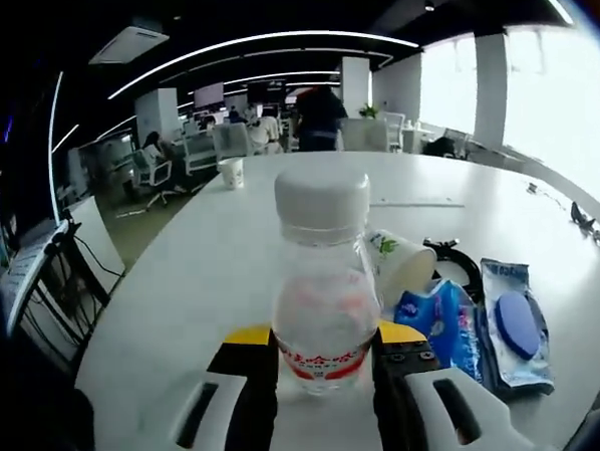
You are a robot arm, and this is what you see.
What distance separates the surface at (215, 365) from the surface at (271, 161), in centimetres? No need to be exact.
84 centimetres
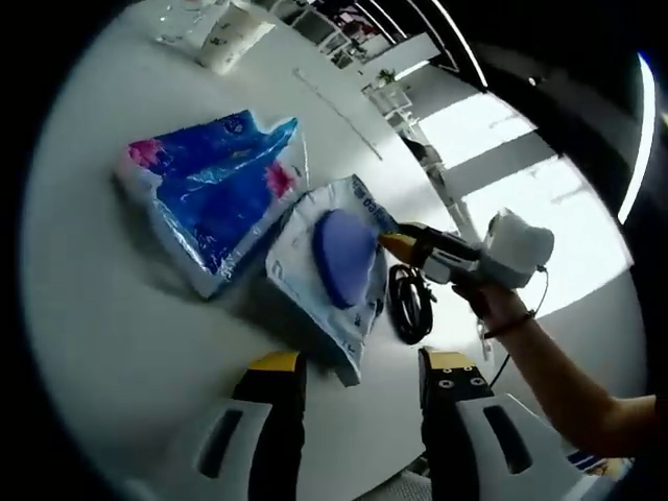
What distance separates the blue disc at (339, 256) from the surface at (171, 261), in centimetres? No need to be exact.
13 centimetres
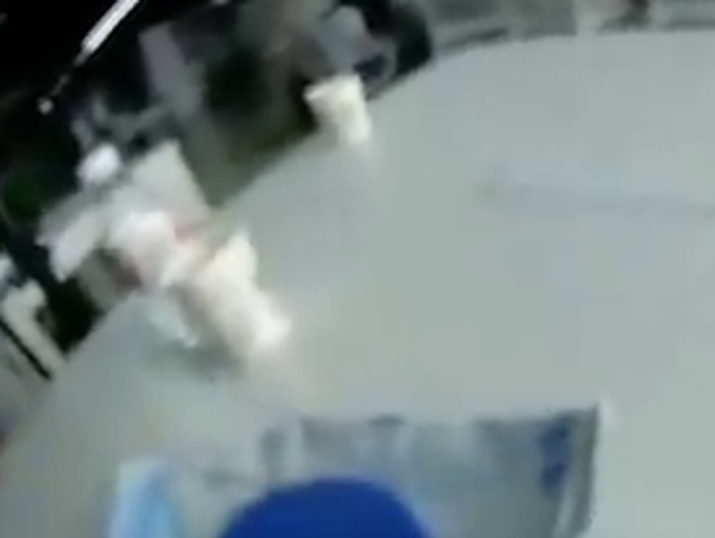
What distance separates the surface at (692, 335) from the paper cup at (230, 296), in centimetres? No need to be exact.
27 centimetres
